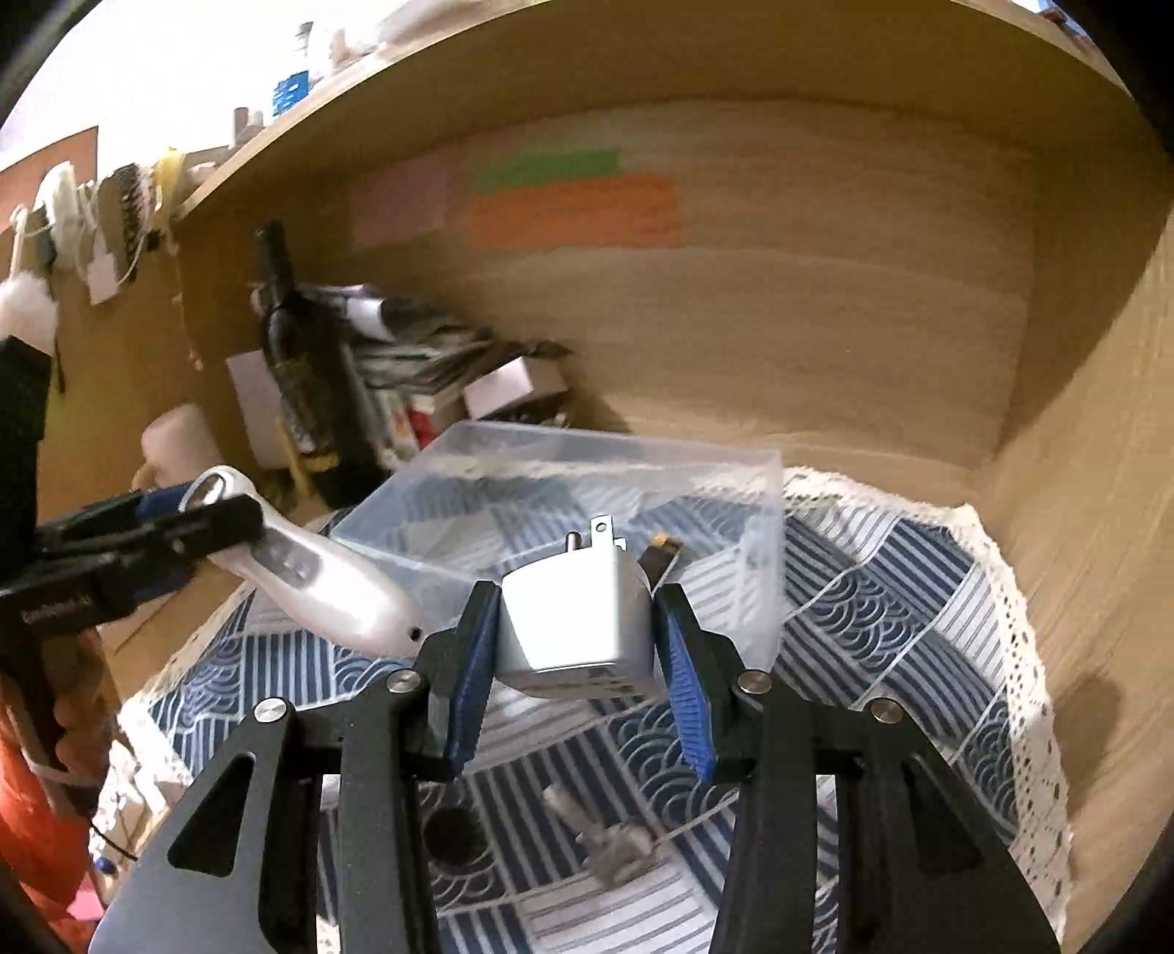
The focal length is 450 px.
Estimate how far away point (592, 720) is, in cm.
21.8
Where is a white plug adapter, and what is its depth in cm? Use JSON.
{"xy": [579, 623], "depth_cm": 9.8}
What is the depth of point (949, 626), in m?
0.218
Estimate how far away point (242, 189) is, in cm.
30.8
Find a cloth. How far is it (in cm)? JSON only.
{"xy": [919, 623], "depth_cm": 22.4}
